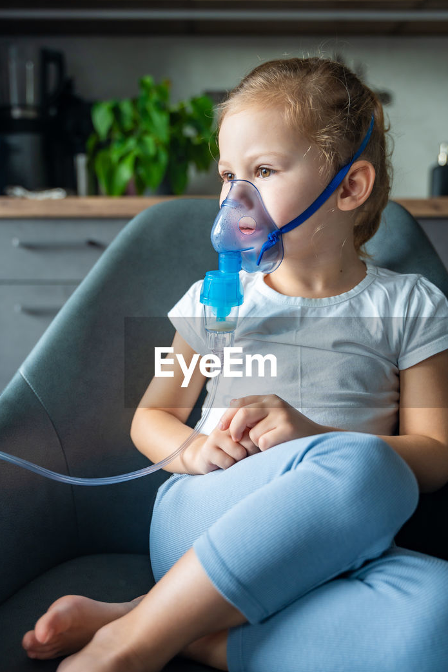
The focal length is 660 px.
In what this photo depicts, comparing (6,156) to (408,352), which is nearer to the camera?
(408,352)

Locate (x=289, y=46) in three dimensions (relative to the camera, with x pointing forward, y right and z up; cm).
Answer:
(253, 24, 108)

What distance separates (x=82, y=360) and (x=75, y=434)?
4.4 inches

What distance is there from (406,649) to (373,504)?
0.40ft

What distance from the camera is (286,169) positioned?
2.89 feet

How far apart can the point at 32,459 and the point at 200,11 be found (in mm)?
1926

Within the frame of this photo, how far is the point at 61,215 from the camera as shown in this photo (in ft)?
6.40

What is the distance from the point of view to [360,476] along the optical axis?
1.98 ft

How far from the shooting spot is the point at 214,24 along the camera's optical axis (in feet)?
7.83

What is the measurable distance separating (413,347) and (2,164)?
1742mm

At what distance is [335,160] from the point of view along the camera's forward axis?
35.9 inches

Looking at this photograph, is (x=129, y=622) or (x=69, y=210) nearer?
(x=129, y=622)

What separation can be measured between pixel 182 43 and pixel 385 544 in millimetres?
2319

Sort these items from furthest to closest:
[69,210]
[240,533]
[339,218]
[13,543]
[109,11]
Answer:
[109,11] > [69,210] > [339,218] > [13,543] > [240,533]

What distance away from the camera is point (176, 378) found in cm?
94

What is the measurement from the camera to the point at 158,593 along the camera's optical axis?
0.59 meters

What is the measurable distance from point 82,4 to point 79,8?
0.04 m

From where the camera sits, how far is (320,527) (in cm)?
58

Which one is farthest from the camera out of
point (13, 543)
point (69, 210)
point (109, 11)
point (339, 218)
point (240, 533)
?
point (109, 11)

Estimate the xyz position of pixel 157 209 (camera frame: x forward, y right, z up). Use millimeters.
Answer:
(1114, -111, 212)

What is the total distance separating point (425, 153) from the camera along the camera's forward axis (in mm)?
2562

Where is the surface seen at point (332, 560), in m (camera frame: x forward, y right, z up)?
(0.59, 0.10, -0.20)

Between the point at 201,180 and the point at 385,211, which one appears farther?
the point at 201,180
